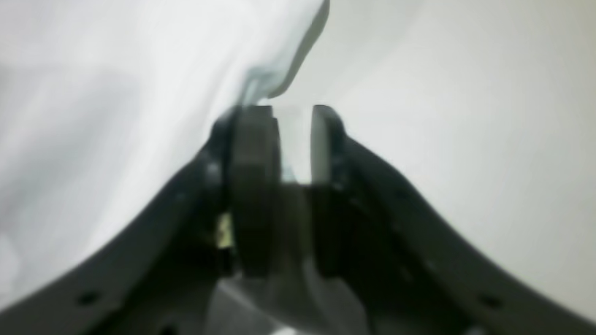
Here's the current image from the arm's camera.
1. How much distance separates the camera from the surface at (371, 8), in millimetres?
In camera coordinates, the surface at (371, 8) has a depth of 141 mm.
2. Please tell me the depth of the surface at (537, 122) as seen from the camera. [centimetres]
The camera sees the surface at (537, 122) at a depth of 12.4 cm.
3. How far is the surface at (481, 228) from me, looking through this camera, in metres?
Measured from the camera, the surface at (481, 228) is 0.124 m away.
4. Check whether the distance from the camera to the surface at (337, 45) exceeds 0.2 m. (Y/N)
N
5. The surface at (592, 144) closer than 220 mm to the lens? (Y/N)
Y
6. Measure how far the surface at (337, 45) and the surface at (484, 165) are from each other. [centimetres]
The direct distance between the surface at (337, 45) and the surface at (484, 165) works out to 6.5 cm.
